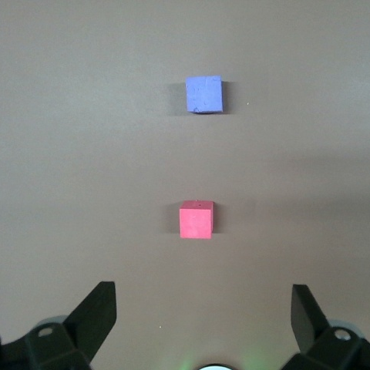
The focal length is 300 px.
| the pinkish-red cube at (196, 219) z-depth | 22.4 inches |
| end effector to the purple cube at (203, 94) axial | 14.6 inches |
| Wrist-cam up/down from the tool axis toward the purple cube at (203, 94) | up |
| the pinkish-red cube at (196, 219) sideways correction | 1.6 inches left |
